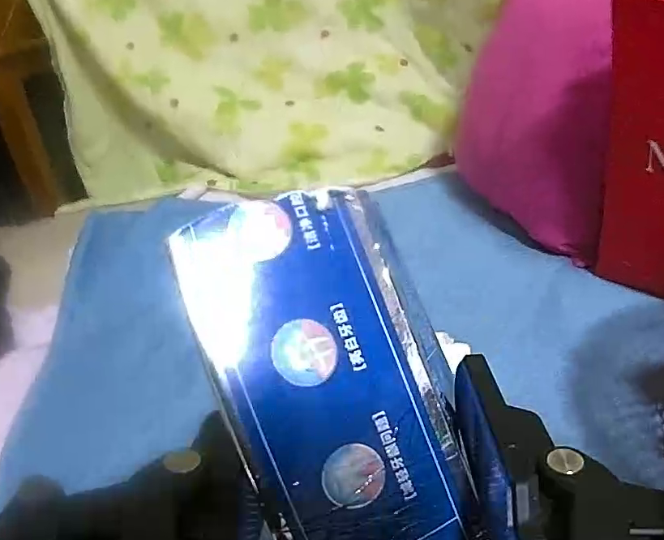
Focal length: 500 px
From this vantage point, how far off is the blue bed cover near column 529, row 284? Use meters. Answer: 0.547m or so.
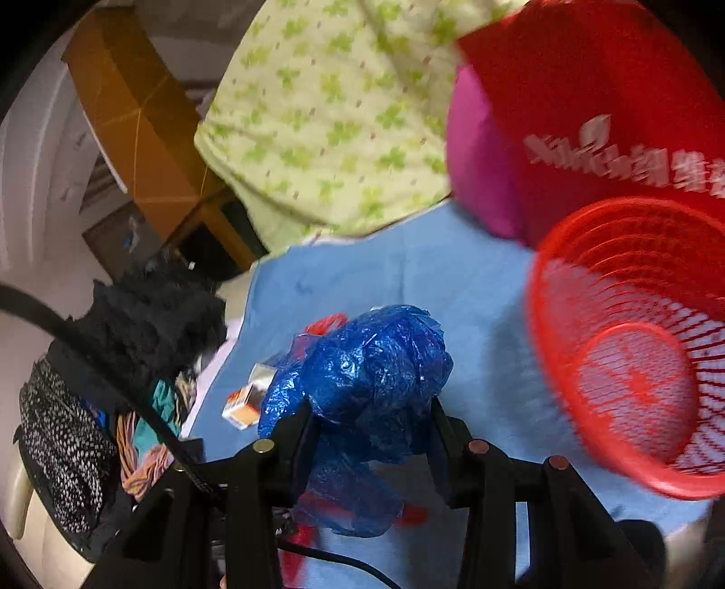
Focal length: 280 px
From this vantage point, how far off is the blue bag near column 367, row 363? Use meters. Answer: 0.104m or so.
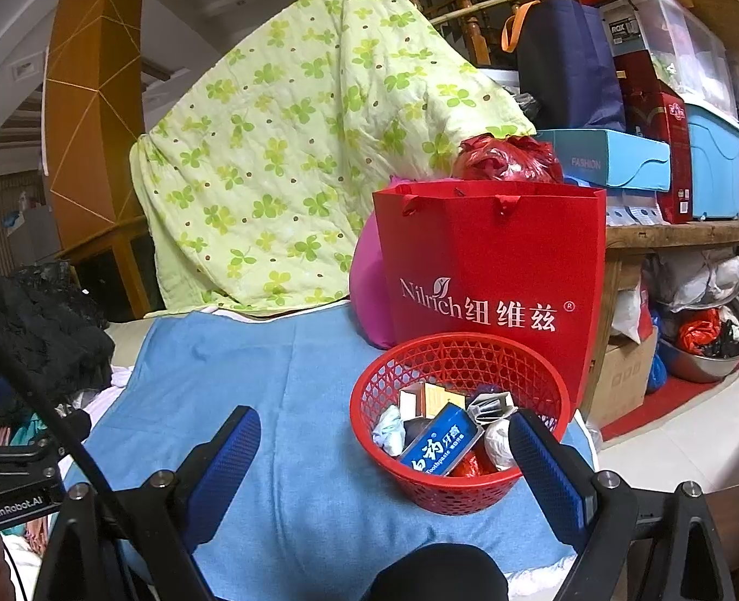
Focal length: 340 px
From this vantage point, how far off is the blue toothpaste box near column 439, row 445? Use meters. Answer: 0.304m or so.
